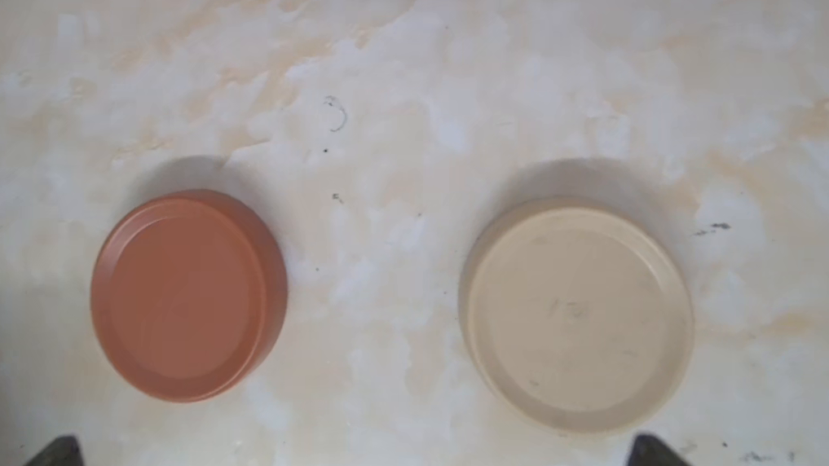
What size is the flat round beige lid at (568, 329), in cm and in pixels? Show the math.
Real span ≈ 7.9 cm
Endpoints: (526, 414), (625, 217)
Span in pixels = √((625 - 526)² + (414 - 217)²) = 220 px
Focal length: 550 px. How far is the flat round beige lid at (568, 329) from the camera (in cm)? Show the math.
Depth = focal length × real span / span in pixels = 550 × 7.9 / 220 = 19.8 cm
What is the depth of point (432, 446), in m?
0.23
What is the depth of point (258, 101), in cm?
24.2
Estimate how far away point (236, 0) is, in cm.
24.5
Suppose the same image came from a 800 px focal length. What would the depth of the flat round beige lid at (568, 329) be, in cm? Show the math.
Depth = focal length × real span / span in pixels = 800 × 7.9 / 220 = 28.7 cm
